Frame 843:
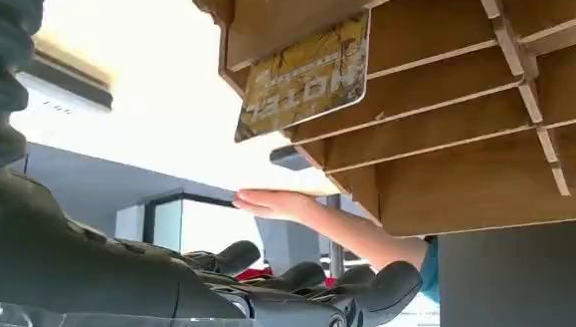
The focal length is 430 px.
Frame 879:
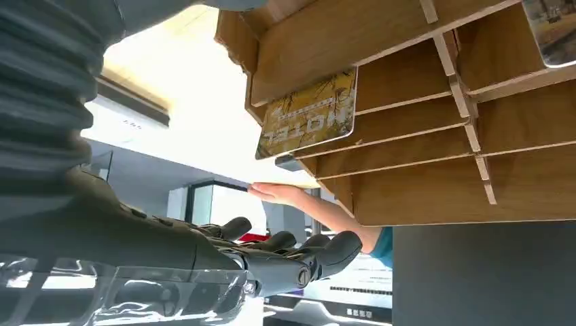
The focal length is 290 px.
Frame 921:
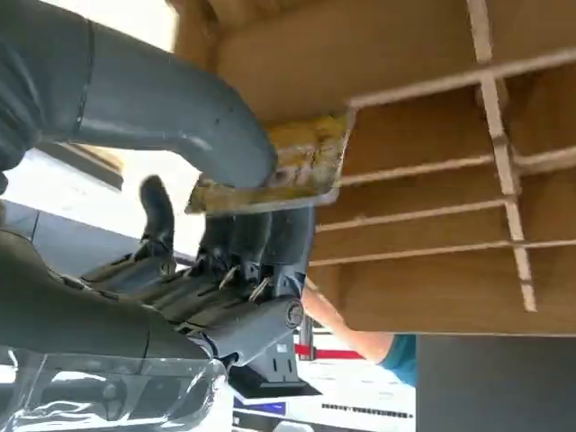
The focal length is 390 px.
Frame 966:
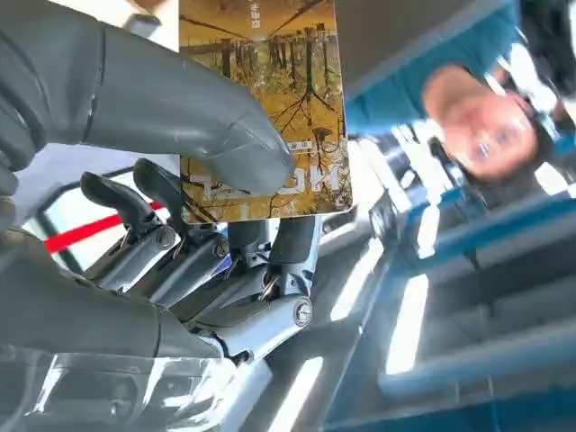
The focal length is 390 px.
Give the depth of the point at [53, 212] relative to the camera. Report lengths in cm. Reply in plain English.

Somewhere near 318.6 cm.

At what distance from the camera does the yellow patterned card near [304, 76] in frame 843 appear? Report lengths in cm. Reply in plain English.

Its depth is about 14.9 cm.

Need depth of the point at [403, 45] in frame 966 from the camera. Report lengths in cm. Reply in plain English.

Estimated at 32.1 cm.

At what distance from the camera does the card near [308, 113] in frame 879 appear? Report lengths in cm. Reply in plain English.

Its depth is about 14.0 cm.

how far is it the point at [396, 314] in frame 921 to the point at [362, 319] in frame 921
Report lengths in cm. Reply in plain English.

Around 2.1 cm.

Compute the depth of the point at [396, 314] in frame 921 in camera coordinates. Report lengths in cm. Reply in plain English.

I'd say 23.5 cm.

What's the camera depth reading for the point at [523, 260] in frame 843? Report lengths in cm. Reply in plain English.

It's about 25.8 cm away.

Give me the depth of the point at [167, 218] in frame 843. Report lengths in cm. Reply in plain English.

I'd say 353.9 cm.

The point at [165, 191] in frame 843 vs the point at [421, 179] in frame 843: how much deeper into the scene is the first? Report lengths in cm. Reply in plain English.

334.7 cm.

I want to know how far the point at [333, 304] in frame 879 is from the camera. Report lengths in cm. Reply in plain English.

Somewhere near 638.9 cm.

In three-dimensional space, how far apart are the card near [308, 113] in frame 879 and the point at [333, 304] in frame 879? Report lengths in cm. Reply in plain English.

It's about 703.2 cm.

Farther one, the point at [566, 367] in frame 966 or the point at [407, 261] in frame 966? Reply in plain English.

The point at [407, 261] in frame 966 is the more distant one.

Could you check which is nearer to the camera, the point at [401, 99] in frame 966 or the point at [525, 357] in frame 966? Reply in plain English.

The point at [401, 99] in frame 966.

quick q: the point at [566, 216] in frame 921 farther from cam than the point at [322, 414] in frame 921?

Nope

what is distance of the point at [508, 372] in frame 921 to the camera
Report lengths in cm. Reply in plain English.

That's 25.2 cm.

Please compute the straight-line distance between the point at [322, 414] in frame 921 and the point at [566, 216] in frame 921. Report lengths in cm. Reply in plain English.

approx 695.5 cm

